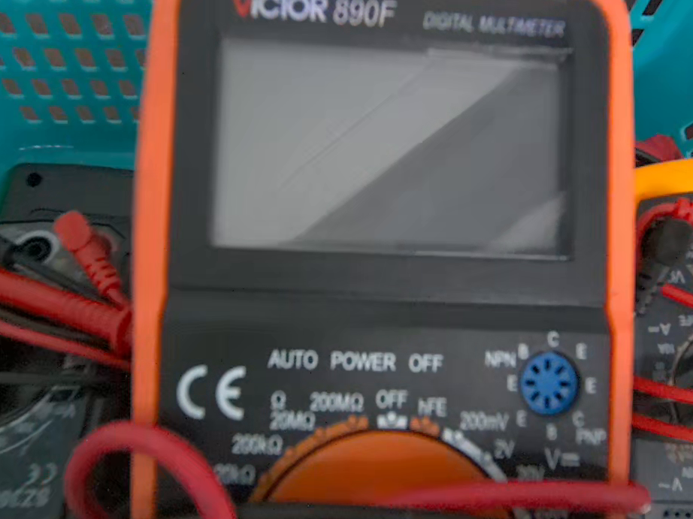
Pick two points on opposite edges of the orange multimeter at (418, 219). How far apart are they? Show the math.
True size: about 7.7 cm
Endpoints: (135, 213), (632, 224)
Size in the image = sqrt((632 - 135)^2 + (224 - 213)^2) = 497 px
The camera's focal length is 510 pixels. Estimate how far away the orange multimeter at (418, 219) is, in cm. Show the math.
Depth = focal length * true size / size in the image = 510 * 7.7 / 497 = 7.9 cm
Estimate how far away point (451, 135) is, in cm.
8.0
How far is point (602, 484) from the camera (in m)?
0.073
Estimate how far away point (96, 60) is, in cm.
18.8
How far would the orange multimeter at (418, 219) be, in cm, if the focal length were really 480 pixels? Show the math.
Depth = focal length * true size / size in the image = 480 * 7.7 / 497 = 7.4 cm
